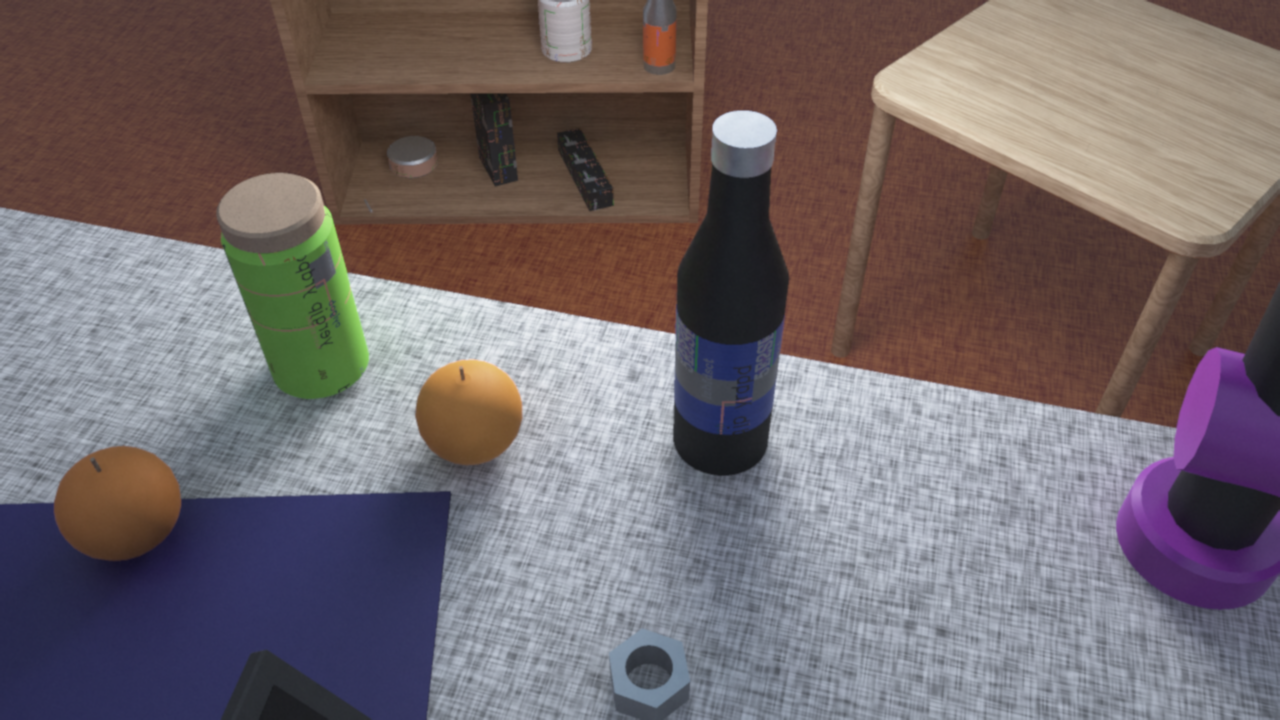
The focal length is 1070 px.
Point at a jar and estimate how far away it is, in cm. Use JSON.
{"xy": [294, 284], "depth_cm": 62.2}
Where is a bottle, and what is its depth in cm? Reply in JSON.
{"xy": [730, 307], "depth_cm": 55.2}
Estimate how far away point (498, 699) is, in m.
0.557
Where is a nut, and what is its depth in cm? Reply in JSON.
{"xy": [654, 654], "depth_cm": 56.1}
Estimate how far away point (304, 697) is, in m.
0.375
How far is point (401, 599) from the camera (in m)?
0.594
